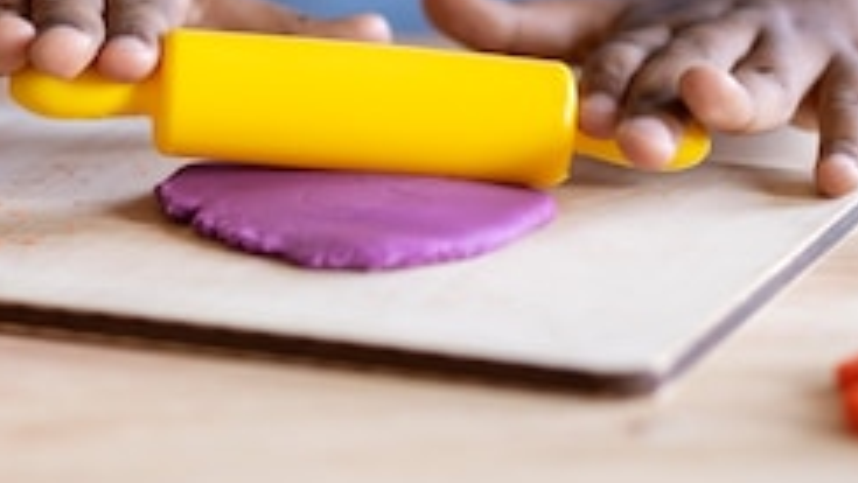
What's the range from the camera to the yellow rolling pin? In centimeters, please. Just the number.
106.1

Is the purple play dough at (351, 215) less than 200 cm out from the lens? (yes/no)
Yes

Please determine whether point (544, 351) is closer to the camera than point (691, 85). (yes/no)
Yes

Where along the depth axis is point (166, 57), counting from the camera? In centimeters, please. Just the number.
107.7

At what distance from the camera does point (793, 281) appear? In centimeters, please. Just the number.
101.6

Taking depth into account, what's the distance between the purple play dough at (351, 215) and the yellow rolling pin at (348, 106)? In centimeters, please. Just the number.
4.0

